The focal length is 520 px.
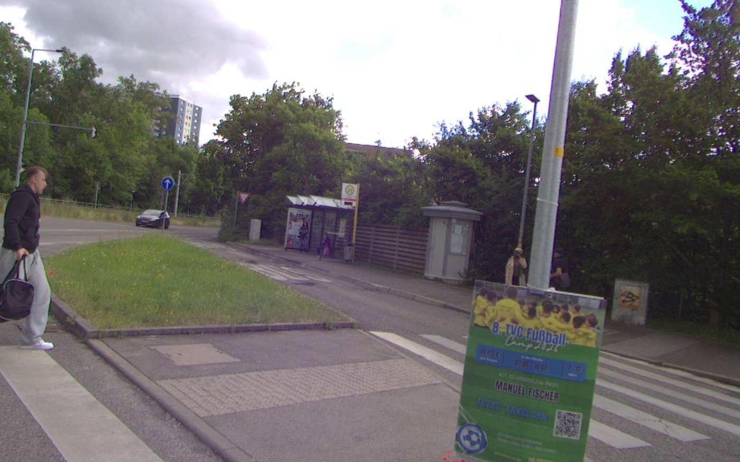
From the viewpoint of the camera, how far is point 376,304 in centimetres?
1204

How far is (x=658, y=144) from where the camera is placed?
1328cm

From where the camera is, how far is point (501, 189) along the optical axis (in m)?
19.0

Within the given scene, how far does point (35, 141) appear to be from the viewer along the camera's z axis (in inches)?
2592

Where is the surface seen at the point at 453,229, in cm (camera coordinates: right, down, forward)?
(285, -3, 1817)

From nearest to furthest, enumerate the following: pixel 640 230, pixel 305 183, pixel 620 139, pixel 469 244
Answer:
pixel 620 139
pixel 640 230
pixel 469 244
pixel 305 183

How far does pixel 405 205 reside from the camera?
75.4ft

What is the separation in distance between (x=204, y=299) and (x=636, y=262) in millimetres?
12907

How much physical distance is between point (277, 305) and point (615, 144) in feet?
34.8

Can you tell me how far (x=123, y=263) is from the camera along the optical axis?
10643 mm

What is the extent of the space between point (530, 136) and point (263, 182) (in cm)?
2056

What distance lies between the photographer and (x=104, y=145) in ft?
234

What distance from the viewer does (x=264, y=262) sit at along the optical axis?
20.5 m

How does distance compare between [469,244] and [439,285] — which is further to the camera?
[469,244]

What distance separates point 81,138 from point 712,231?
2926 inches

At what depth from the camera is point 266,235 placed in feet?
107

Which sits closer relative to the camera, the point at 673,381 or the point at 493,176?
the point at 673,381

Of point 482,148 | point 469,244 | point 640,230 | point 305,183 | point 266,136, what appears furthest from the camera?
point 266,136

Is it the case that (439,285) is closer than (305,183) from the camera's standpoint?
Yes

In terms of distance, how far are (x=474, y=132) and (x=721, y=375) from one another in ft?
45.0

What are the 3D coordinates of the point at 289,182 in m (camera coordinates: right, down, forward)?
(-5.08, -2.90, 32.36)

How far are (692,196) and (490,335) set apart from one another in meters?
5.72

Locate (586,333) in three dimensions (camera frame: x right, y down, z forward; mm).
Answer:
(1166, 536, 2926)
